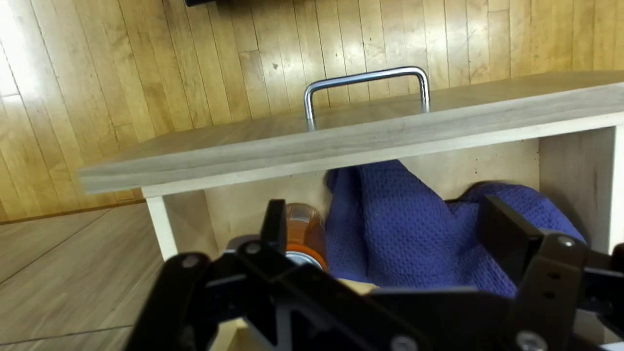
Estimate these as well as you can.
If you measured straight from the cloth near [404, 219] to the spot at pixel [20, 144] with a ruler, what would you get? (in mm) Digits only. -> 1230
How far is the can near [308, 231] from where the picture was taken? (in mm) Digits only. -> 359
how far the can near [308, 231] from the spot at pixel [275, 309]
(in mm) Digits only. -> 261
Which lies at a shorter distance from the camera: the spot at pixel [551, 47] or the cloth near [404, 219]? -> cloth near [404, 219]
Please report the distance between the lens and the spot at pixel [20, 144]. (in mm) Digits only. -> 1072
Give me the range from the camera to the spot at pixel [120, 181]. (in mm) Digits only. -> 248
